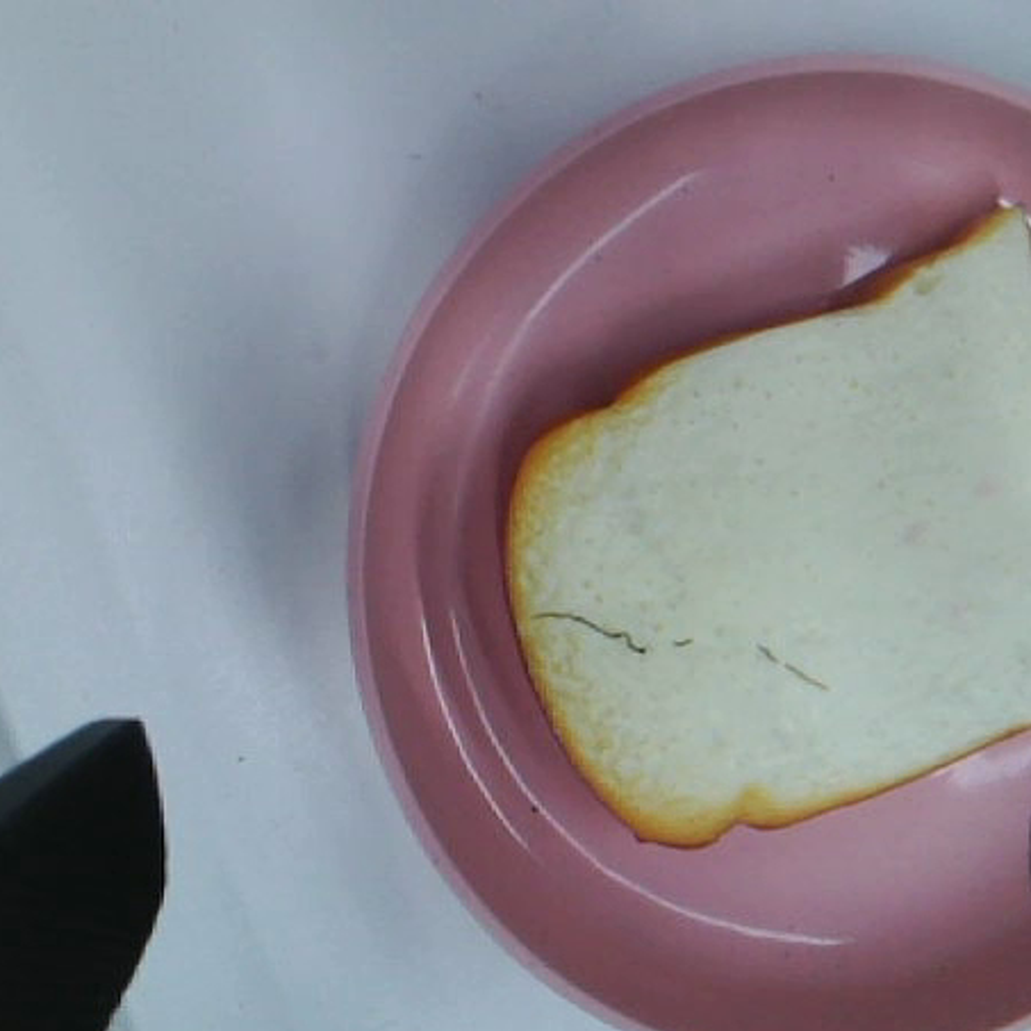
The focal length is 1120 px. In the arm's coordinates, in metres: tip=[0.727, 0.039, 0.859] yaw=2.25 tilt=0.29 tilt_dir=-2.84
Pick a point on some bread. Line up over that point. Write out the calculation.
Bread: at (822, 563)
Where the gripper would land: (528, 598)
Error right in the picture ~ 0.061 m
Error up in the picture ~ 0.007 m
Picture right, in the arm's axes = (cos(yaw), sin(yaw)) = (cos(2.25), sin(2.25)) = (-0.628, 0.778)
Picture up, in the arm's axes = (-sin(yaw), cos(yaw)) = (-0.778, -0.628)
Move = error right * picture right + error up * picture up = 0.061 * (-0.628, 0.778) + 0.007 * (-0.778, -0.628) = (-0.044, 0.043) m
Target = tip + move = (0.727, 0.039) + (-0.044, 0.043) = (0.683, 0.082) m
Length of the move = sqrt((-0.044)**2 + 0.043**2) = 0.062 m
Lined up before moving (within 0.02 m)? 0.062 >= 0.02, so no
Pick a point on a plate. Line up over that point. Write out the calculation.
Plate: at (872, 934)
Where the gripper would land: (528, 598)
Error right in the picture ~ 0.083 m
Error up in the picture ~ -0.084 m
Picture right, in the arm's axes = (cos(yaw), sin(yaw)) = (cos(2.25), sin(2.25)) = (-0.628, 0.778)
Picture up, in the arm's axes = (-sin(yaw), cos(yaw)) = (-0.778, -0.628)
Move = error right * picture right + error up * picture up = 0.083 * (-0.628, 0.778) + (-0.084) * (-0.778, -0.628) = (0.013, 0.117) m
Target = tip + move = (0.727, 0.039) + (0.013, 0.117) = (0.740, 0.156) m
Length of the move = sqrt(0.013**2 + 0.117**2) = 0.118 m
Lined up before moving (within 0.02 m)? 0.118 >= 0.02, so no
